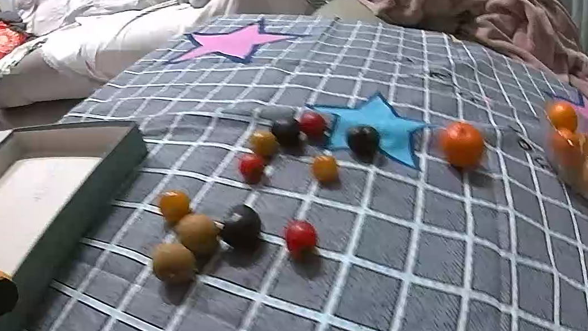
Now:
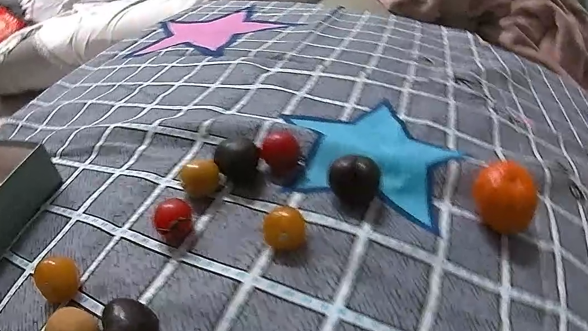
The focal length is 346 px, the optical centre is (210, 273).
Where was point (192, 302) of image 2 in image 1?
[275, 211]
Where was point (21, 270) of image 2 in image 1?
[131, 208]
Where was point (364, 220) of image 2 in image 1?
[372, 163]
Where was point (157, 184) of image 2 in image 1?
[229, 149]
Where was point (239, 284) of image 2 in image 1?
[302, 200]
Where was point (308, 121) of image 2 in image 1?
[327, 108]
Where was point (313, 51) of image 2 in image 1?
[321, 58]
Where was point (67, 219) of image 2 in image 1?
[163, 174]
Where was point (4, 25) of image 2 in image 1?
[6, 39]
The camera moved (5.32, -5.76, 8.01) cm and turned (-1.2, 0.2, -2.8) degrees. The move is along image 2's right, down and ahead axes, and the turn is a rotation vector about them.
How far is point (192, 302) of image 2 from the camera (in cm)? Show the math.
Same point in image 1: (275, 211)
Lens distortion: small
Without the rotation = (275, 211) rotated by (1.2, -0.2, 2.8) degrees = (277, 207)
Disparity in y = 207 - 302 = -95 px
Pixels from centre = 207 - 273 = -66 px
Depth = (focal length × move down - pixels from centre × move ahead) / disparity = (346 × (-5.76) - (-66) × 8.01) / (-95) = (-1992.96 - (-528.66)) / (-95) = -1464.3 / (-95) = 15.4 cm
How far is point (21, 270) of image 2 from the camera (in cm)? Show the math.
Same point in image 1: (131, 208)
Lens distortion: too large to triangulate
Depth ≈ 18.4 cm
